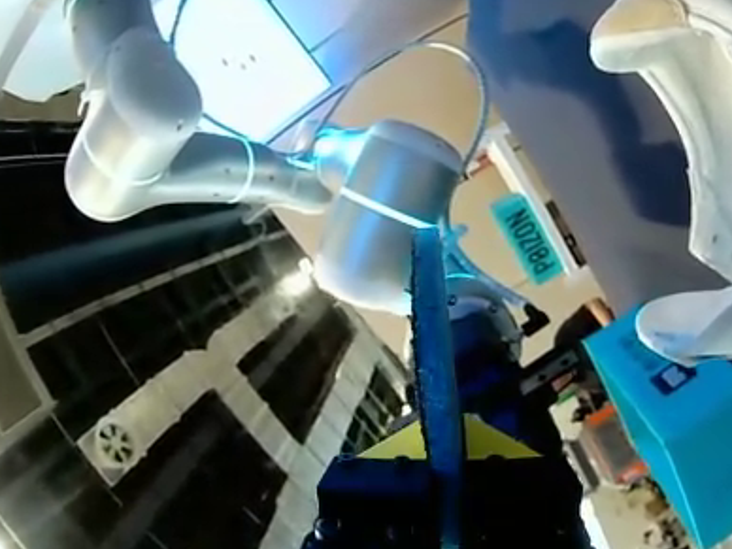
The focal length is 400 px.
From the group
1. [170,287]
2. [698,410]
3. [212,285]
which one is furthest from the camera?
[212,285]

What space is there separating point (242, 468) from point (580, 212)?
16.773 feet

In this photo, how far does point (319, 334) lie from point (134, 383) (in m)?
3.69

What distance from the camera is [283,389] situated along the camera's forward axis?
230.11 inches

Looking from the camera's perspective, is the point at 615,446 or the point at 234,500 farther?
the point at 234,500

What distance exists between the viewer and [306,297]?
718.3 cm

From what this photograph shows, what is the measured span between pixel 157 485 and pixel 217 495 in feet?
2.81

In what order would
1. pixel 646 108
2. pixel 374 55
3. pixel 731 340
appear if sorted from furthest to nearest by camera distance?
pixel 374 55 → pixel 646 108 → pixel 731 340

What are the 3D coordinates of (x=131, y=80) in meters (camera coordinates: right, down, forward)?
(-0.245, -0.184, 0.313)

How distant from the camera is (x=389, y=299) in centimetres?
38.3

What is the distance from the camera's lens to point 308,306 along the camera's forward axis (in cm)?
712.6

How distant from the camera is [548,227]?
161.0 centimetres

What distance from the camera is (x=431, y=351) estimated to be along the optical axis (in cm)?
8.5

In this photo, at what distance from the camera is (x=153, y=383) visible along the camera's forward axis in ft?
13.20

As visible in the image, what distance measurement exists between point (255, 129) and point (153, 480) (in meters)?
3.71

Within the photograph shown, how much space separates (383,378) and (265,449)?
3.13m

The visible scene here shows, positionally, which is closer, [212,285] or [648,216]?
[648,216]

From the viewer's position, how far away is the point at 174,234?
16.146ft

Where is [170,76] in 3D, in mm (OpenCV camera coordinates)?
(-214, -197, 343)

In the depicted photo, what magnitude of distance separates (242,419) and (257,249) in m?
2.88

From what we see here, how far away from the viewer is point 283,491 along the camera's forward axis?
193.68 inches

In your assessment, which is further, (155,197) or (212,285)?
(212,285)

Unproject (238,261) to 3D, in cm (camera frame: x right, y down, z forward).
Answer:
(-206.6, -19.8, 620.9)
